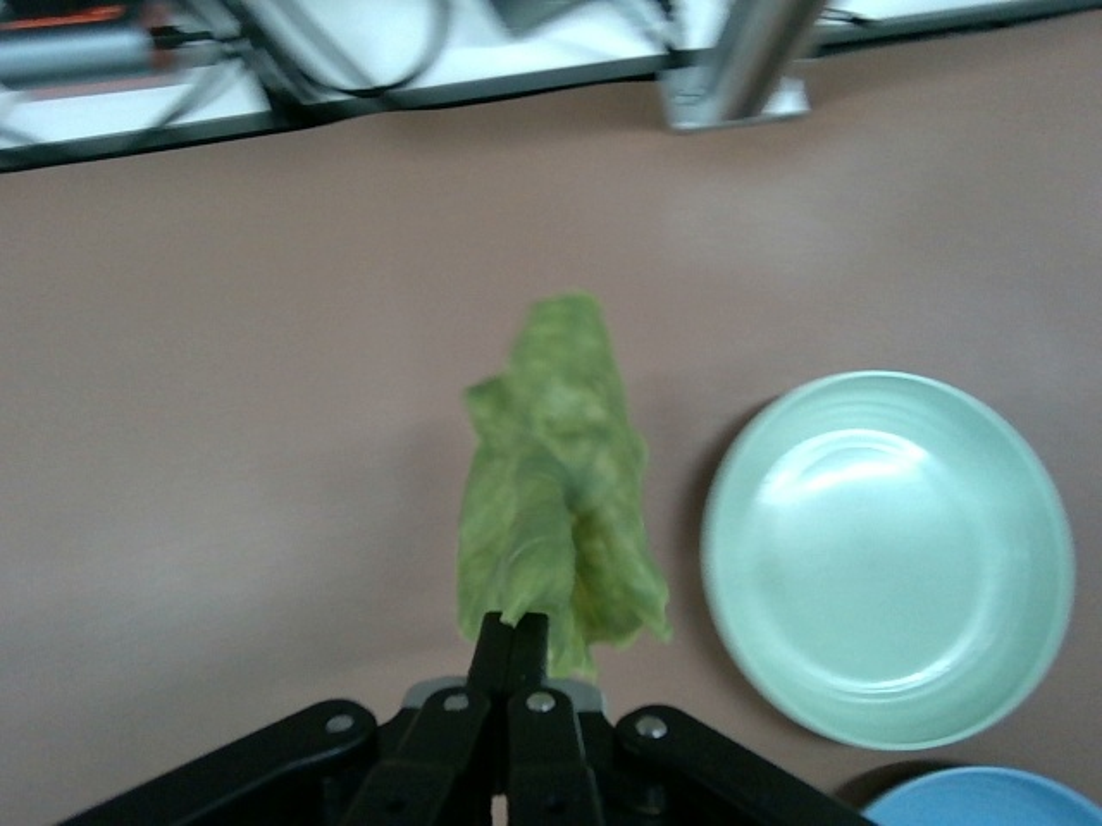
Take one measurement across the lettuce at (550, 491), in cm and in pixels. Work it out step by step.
Actual span ≈ 4.7 cm
Opposite edges: (462, 506), (643, 476)
Span in the image = sqrt((643 - 462)^2 + (506 - 476)^2) = 183 px
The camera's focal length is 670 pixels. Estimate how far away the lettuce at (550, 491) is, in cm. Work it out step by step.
Distance from the camera = focal length * actual span / span in the image = 670 * 4.7 / 183 = 17.2 cm
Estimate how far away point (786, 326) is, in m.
0.394
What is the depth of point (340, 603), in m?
0.358
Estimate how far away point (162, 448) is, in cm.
36.4
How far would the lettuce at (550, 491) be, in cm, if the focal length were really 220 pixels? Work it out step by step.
Distance from the camera = focal length * actual span / span in the image = 220 * 4.7 / 183 = 5.7 cm
